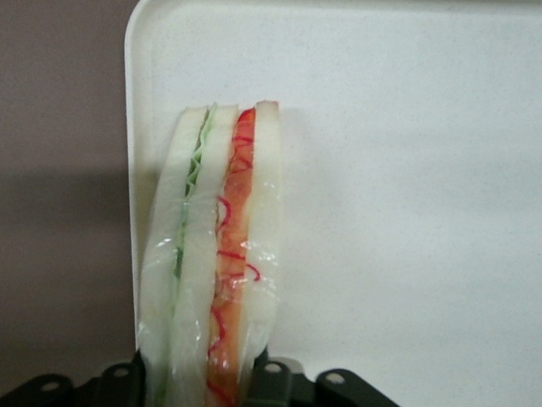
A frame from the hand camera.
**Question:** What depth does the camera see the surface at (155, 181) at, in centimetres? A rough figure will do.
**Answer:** 20 cm

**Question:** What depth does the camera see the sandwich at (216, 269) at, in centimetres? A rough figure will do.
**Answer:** 13 cm

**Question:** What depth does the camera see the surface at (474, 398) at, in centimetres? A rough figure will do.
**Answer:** 24 cm

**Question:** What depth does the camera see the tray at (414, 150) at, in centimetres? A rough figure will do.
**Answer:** 21 cm

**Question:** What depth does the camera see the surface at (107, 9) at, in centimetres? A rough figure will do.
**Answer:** 19 cm

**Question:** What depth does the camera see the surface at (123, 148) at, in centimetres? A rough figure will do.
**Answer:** 20 cm

